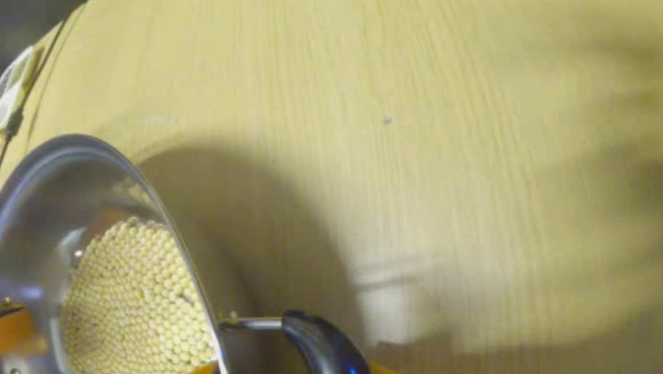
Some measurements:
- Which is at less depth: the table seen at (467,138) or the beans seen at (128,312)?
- The table is nearer the lens.
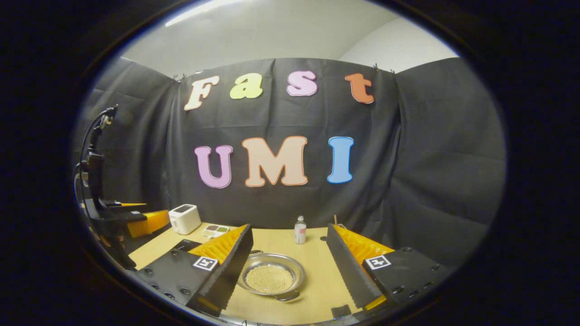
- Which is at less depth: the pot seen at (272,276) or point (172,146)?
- The pot seen at (272,276) is nearer the lens.
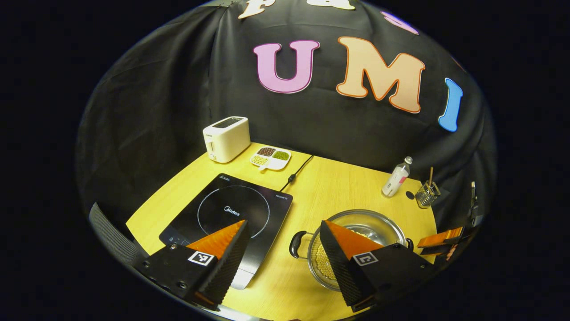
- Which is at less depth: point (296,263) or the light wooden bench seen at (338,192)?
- Point (296,263) is nearer the lens.
